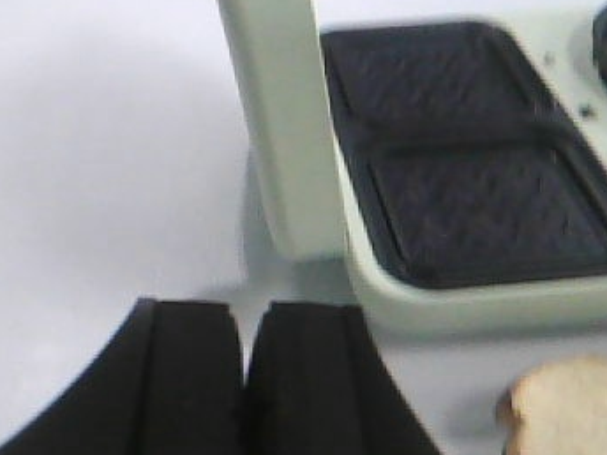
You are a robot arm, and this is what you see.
Which one is closer to the lens, point <7, 383> or point <297, 138>, in this image? Tell me briefly.
Answer:
That's point <297, 138>.
Range to point <357, 149>? [cm] Roughly is fine. Tell me briefly.
Answer:
Around 49 cm.
Report the depth value at point <604, 25>. [cm] Roughly is fine. Tell me briefly.
Answer:
Its depth is about 56 cm.
